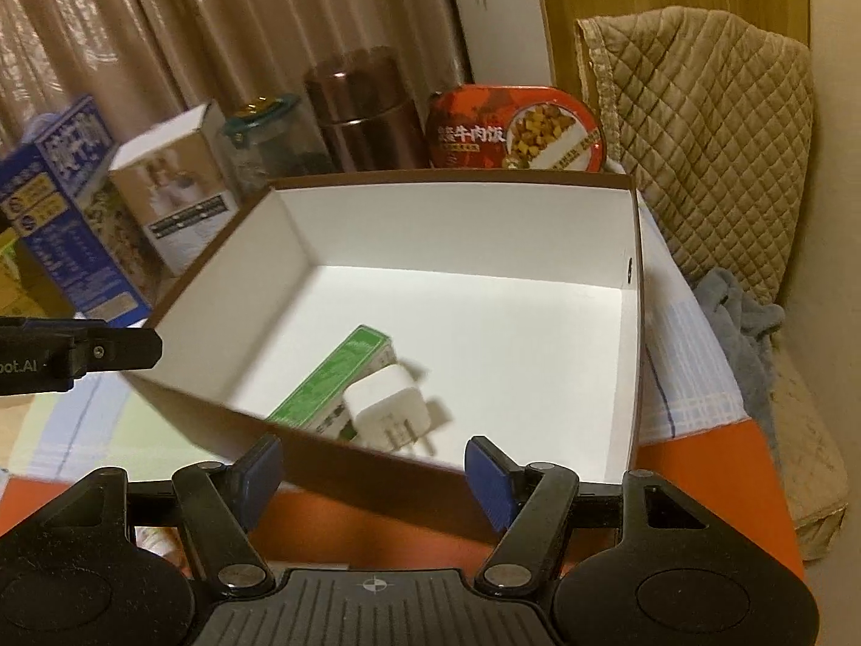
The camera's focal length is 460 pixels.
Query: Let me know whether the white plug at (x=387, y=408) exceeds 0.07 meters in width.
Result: no
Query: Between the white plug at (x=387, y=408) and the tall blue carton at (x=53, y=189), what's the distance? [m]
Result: roughly 0.434 meters
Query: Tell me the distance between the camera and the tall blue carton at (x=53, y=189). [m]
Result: roughly 0.395 meters
